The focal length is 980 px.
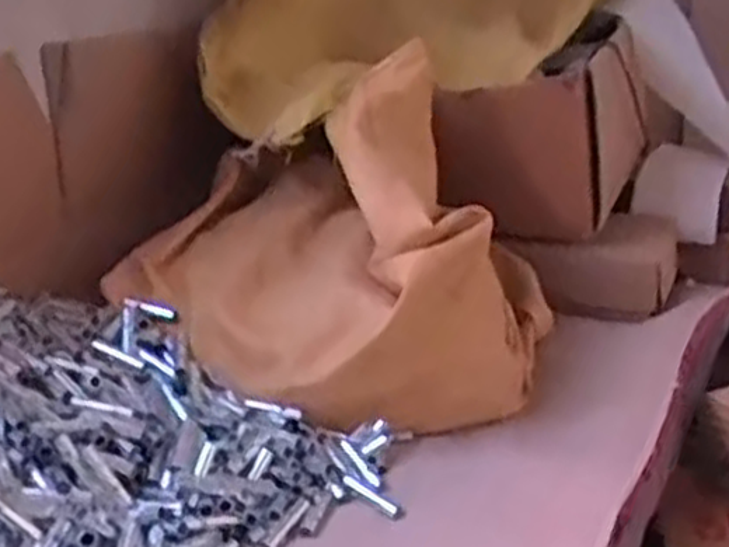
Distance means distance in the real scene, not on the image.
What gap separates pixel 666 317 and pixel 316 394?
34.7cm

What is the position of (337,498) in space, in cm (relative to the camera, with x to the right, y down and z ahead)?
(-1.8, 14.8, 64.3)

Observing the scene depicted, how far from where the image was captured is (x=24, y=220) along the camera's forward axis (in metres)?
0.798

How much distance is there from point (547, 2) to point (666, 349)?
377mm

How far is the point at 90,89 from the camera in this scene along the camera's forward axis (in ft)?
2.614

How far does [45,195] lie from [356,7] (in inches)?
14.68

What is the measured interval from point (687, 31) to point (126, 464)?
71.8 centimetres

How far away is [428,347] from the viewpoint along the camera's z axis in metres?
0.691

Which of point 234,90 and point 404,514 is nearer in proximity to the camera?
point 404,514

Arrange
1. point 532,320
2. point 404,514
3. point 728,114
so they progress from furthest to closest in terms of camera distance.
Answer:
point 728,114 → point 532,320 → point 404,514

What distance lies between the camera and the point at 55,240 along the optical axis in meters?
0.823

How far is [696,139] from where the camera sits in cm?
105.0

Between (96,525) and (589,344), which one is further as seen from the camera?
(589,344)

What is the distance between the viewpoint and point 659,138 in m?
1.033

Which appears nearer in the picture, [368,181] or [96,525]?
[96,525]

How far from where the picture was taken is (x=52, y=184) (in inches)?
32.00

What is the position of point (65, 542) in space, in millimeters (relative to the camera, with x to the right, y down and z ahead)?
(-172, 154, 561)

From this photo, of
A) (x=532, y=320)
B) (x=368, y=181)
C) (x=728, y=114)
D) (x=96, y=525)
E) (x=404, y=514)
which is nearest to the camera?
(x=96, y=525)

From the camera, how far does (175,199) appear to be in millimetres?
872

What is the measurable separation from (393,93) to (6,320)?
0.329 meters

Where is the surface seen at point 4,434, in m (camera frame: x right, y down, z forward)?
(-0.223, 0.100, 0.607)

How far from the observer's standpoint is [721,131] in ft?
3.424

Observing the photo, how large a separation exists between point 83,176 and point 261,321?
0.763ft
